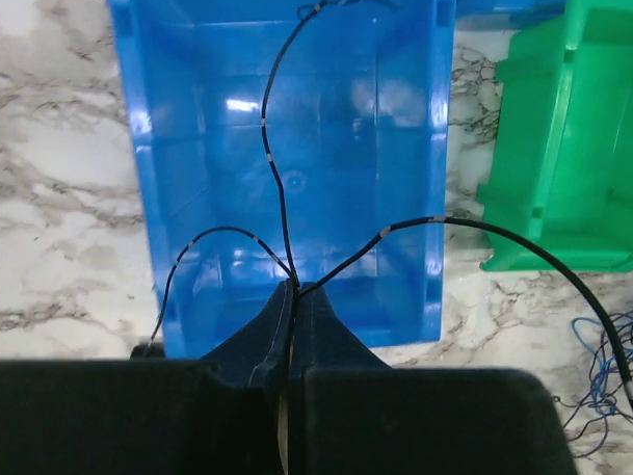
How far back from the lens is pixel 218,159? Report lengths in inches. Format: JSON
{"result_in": 11.6}

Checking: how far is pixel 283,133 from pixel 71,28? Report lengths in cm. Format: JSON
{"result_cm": 15.5}

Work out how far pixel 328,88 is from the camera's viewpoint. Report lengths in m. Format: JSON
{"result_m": 0.289}

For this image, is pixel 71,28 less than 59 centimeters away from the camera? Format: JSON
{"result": true}

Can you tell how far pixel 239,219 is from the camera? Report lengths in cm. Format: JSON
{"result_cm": 31.0}

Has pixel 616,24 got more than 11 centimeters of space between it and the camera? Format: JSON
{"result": true}

